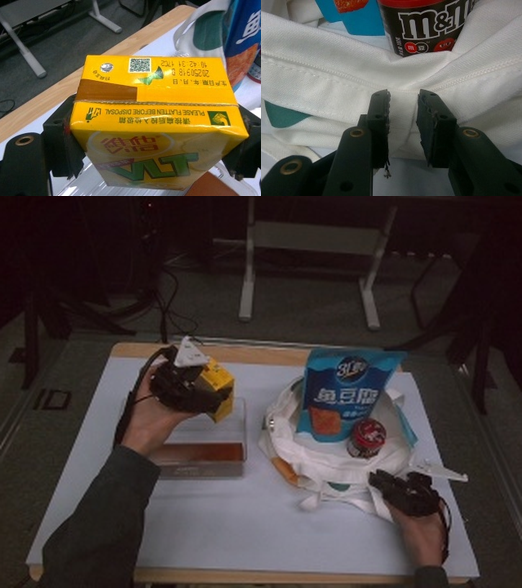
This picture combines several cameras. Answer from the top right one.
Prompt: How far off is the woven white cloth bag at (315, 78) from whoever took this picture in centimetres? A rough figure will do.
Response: 11 centimetres

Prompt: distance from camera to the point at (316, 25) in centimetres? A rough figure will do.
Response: 23 centimetres

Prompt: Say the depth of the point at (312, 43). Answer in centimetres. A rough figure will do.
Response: 10 centimetres

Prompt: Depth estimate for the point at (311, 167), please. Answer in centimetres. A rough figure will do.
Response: 6 centimetres

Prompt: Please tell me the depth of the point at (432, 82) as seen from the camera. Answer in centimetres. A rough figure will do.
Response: 10 centimetres

